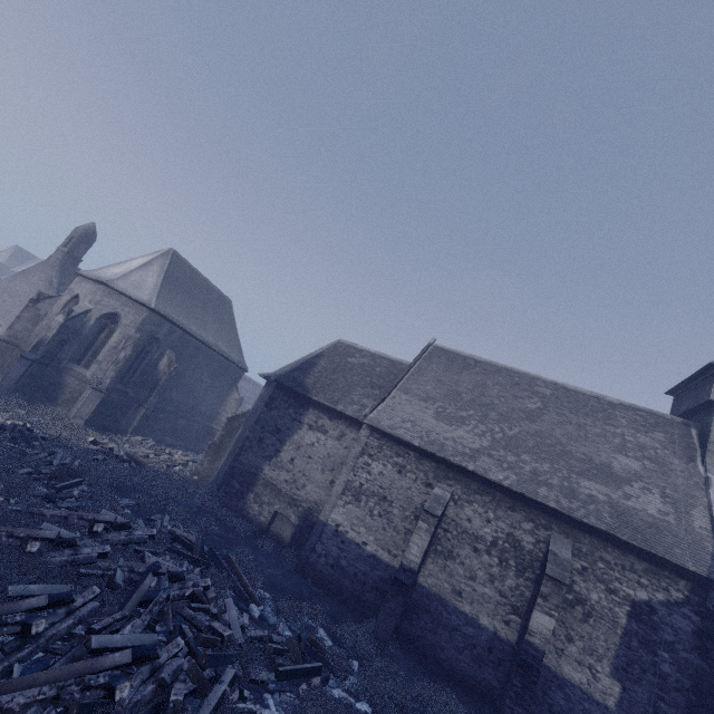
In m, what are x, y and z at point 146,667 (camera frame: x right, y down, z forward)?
(-3.70, 5.47, 6.28)

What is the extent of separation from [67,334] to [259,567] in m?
16.4

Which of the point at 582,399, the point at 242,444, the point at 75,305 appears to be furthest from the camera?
the point at 75,305

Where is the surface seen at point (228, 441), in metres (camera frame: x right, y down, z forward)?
(-7.88, 5.15, 21.84)

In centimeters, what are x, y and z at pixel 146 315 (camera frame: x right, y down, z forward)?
(-1272, -253, 2159)

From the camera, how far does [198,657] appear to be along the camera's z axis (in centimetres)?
688

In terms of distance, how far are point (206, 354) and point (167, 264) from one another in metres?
6.60

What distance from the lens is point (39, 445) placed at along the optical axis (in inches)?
540

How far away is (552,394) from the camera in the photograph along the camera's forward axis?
58.2 ft

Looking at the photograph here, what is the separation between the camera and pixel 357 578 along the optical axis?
14273 mm

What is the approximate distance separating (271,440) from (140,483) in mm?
6032

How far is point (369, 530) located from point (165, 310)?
58.9 ft

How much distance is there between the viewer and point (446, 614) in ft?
42.3

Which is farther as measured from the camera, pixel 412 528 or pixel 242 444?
pixel 242 444

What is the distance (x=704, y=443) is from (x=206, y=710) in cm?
1906

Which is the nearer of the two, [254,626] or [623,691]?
[254,626]

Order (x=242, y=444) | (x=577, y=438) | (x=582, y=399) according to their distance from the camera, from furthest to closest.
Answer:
(x=242, y=444) > (x=582, y=399) > (x=577, y=438)

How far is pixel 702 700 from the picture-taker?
33.0 feet

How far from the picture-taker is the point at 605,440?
608 inches

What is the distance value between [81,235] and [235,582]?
33385mm

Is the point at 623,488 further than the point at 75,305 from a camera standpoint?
No

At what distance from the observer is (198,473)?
21.3m

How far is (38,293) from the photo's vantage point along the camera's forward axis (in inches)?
816
